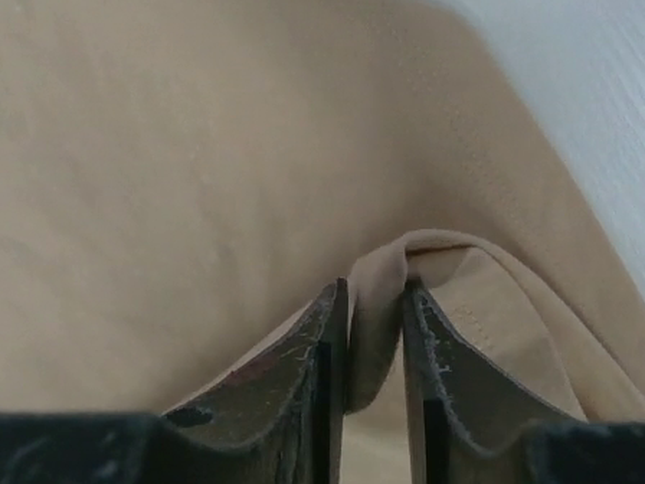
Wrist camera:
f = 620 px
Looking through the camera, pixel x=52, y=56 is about 22 centimeters away.
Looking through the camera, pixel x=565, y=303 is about 17 centimeters away.
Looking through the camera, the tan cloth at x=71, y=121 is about 22 centimeters away.
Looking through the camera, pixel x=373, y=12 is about 18 centimeters away.
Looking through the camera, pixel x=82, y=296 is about 24 centimeters away.
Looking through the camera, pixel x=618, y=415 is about 17 centimeters away.
